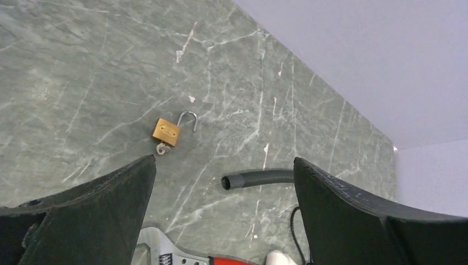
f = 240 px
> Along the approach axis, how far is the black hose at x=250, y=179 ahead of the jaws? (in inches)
4.6 inches.
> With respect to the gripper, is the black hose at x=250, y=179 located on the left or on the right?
Right.
